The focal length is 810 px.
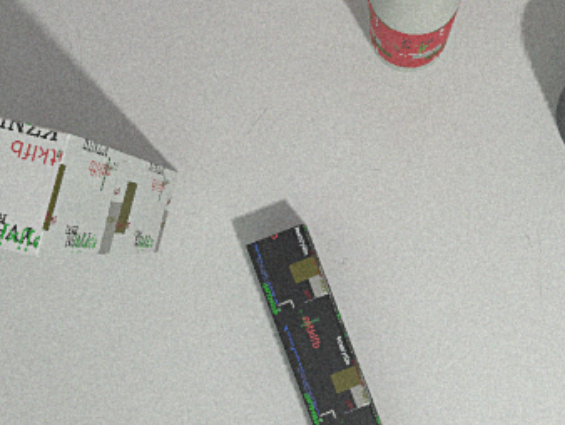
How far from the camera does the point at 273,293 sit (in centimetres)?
53.9

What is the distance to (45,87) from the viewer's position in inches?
23.69

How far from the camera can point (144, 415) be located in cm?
58.4

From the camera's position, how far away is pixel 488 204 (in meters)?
0.561

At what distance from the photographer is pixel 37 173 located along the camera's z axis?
0.388 metres

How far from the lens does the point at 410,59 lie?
1.743ft

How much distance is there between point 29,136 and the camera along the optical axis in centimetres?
39.0

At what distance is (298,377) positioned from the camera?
535 mm
